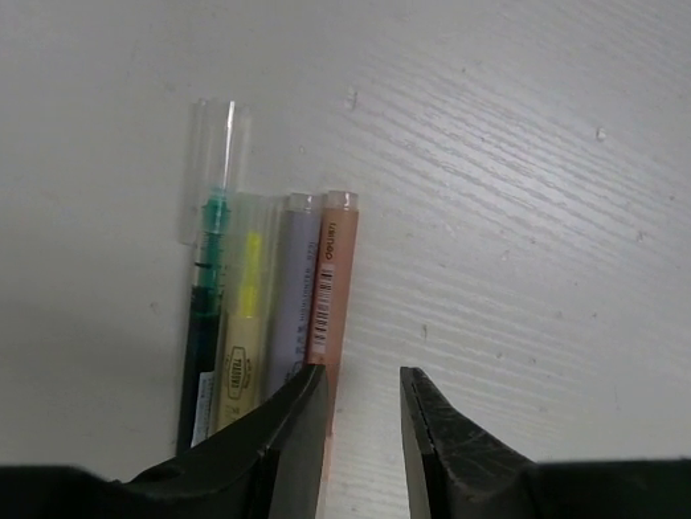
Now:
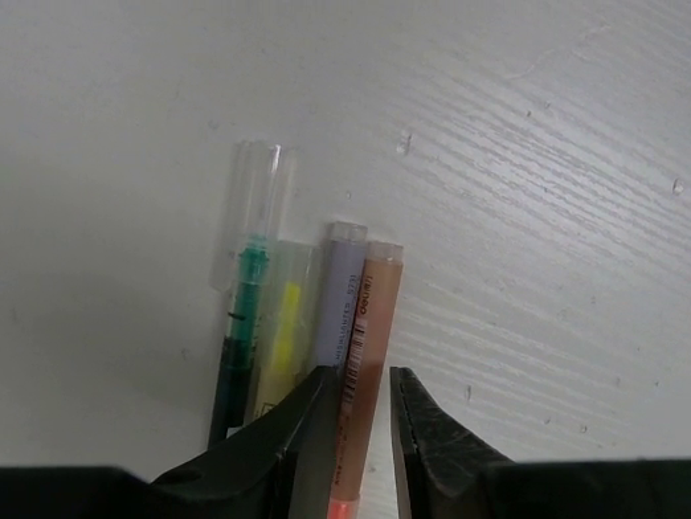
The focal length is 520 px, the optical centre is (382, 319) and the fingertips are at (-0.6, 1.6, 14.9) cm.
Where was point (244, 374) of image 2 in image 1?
[213, 320]
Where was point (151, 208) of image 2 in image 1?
[114, 167]
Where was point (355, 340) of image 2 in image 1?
[322, 285]
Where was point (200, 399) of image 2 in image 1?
[171, 347]
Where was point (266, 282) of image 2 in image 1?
[229, 232]
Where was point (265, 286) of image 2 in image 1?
[228, 236]
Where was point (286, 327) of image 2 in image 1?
[251, 274]
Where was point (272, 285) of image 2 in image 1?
[234, 234]
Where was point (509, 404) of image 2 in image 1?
[463, 340]
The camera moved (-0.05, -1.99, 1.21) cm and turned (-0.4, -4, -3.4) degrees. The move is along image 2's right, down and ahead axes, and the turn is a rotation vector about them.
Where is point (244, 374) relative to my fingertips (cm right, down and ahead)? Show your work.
Same point in image 1: (213, 320)
Lens distortion: small
Corrected for the turn = (213, 320) rotated by (0.4, 4, 3.4) degrees = (253, 308)
Parallax in y = 308 − 374 = -66 px
Pixels from centre = 308 − 319 = -11 px
Depth = (focal length × move down − pixels from centre × move ahead) / parallax = (520 × (-1.99) − (-11) × 1.21) / (-66) = (-1034.8 − (-13.31)) / (-66) = -1021.49 / (-66) = 15.5 cm
Right of the camera = (x − centre x) × depth / focal length = (244 − 382) × 15.5 / 520 = -4.1 cm
Down from the camera = (y − centre y) × depth / focal length = (374 − 319) × 15.5 / 520 = 1.6 cm
Offset = (right, down, depth) − fingertips = (-4.1, 1.6, 15.5) − (-0.6, 1.6, 14.9) = (-3.5, 0.0, 0.6) cm
If I closed now, would that point be between the fingertips? maybe
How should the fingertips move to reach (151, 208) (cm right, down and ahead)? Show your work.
Same point in image 1: (114, 167)
Lens distortion: small
Corrected for the turn = (114, 167) rotated by (0.4, 4, 3.4) degrees = (167, 154)
Parallax in y = 154 − 208 = -54 px
Pixels from centre = 154 − 319 = -165 px
Depth = (focal length × move down − pixels from centre × move ahead) / parallax = (520 × (-1.99) − (-165) × 1.21) / (-54) = (-1034.8 − (-199.65)) / (-54) = -835.15 / (-54) = 15.5 cm
Right of the camera = (x − centre x) × depth / focal length = (151 − 382) × 15.5 / 520 = -6.9 cm
Down from the camera = (y − centre y) × depth / focal length = (208 − 319) × 15.5 / 520 = -3.3 cm
Offset = (right, down, depth) − fingertips = (-6.9, -3.3, 15.5) − (-0.6, 1.6, 14.9) = (-6.3, -4.9, 0.6) cm
If I closed now, would that point be between the fingertips? no
